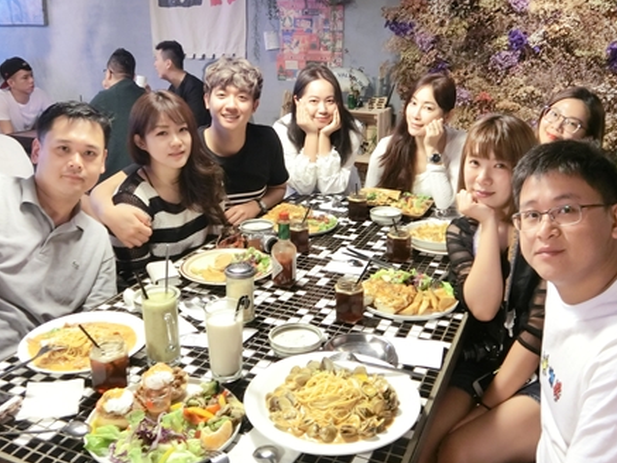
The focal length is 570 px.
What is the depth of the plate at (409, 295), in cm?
136.6
